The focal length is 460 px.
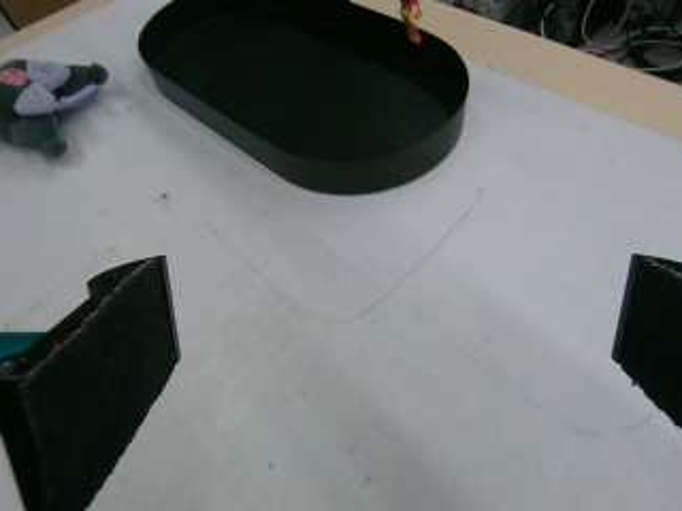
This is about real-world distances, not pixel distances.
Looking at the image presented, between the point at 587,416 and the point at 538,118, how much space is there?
0.20 m

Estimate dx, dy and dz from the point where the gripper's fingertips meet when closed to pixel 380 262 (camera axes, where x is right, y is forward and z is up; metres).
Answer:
(0.013, 0.151, 0.002)

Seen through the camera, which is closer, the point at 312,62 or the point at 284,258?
the point at 284,258

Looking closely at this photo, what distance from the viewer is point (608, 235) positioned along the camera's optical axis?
0.26 metres

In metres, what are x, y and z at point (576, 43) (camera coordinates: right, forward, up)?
(0.688, 1.339, 0.621)

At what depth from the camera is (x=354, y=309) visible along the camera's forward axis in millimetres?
249

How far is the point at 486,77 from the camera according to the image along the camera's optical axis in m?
0.35

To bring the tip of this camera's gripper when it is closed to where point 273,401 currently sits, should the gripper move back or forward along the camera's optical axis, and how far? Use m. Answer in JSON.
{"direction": "forward", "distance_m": 0.113}

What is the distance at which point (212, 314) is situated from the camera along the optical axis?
0.26m

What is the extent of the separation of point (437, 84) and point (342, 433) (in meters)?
0.26

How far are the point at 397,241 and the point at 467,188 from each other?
0.194ft

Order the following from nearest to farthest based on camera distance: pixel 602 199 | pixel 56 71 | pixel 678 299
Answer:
pixel 678 299
pixel 602 199
pixel 56 71

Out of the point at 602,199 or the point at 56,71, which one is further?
the point at 56,71

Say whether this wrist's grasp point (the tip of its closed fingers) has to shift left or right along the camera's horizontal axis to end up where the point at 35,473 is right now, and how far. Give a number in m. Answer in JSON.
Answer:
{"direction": "left", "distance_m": 0.048}

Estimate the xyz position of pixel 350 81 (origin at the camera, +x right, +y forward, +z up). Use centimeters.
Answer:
(0.7, 36.1, 13.6)

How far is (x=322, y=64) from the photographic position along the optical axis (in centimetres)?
37.9

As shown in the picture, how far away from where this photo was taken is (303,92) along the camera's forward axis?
1.185 feet

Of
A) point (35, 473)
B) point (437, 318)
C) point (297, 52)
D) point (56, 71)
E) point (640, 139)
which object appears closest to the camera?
point (35, 473)

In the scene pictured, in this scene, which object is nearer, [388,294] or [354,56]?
[388,294]

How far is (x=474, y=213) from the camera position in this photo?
0.28 meters

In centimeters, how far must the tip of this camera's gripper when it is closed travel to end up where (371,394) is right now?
12.5

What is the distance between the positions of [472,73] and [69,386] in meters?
0.36

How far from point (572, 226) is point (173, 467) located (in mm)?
243

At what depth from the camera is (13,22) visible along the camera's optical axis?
1573 mm

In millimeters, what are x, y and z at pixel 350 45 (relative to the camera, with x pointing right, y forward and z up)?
(8, 389, 177)

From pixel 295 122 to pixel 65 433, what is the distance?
305mm

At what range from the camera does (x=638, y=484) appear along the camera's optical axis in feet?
0.61
